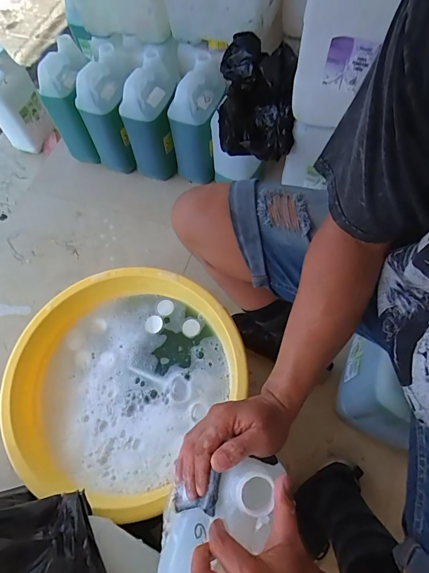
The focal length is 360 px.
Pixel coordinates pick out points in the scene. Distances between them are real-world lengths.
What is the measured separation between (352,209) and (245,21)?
28.56 inches

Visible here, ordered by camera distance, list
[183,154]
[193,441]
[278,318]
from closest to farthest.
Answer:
[193,441]
[278,318]
[183,154]

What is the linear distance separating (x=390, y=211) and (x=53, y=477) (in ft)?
2.46

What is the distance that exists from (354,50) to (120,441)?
33.61 inches

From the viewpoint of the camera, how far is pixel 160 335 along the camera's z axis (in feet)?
2.71

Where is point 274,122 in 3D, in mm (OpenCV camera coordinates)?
(140, -383, 839)

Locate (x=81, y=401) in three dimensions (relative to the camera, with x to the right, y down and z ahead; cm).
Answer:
(-29.1, 25.1, 78.6)

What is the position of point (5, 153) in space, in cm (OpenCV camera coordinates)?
(-86.2, -54.7, 148.4)

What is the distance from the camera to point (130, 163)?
1181 mm

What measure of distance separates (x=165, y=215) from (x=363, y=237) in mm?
786

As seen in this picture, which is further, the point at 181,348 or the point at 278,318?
the point at 181,348

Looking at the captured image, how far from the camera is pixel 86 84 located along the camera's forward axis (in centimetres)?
92.6

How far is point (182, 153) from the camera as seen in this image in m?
1.07

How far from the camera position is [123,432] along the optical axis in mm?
742

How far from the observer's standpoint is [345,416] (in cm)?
77.5

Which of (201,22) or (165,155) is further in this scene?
(165,155)

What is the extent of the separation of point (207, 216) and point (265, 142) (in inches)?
16.40

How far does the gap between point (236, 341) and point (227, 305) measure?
20.9 cm

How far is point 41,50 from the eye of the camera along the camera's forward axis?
6.856ft

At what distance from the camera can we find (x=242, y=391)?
0.70 metres

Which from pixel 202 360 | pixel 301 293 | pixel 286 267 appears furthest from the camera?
pixel 202 360

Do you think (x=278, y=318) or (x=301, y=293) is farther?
(x=278, y=318)

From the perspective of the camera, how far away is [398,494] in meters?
0.80
